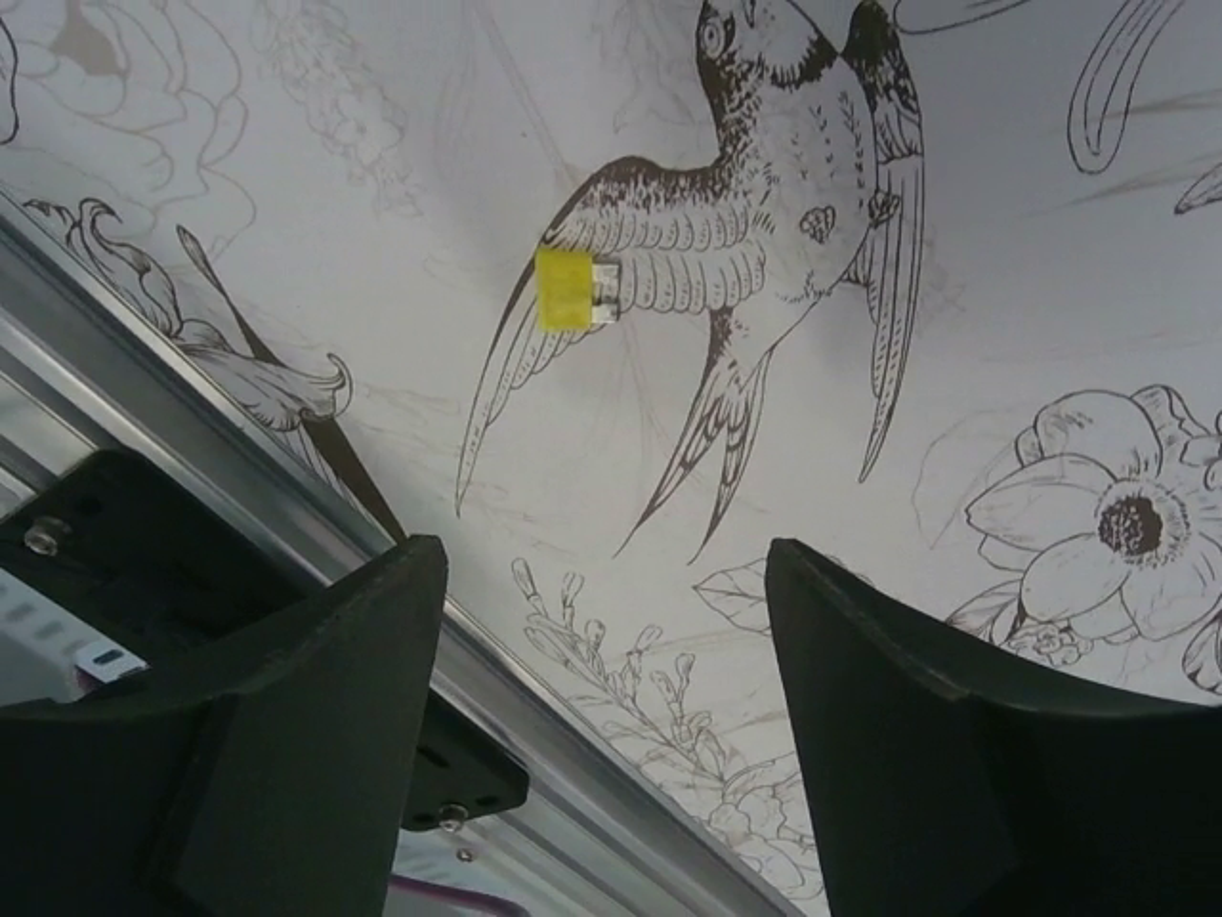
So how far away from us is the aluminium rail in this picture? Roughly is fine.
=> ~21 cm
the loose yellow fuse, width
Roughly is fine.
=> ~2 cm
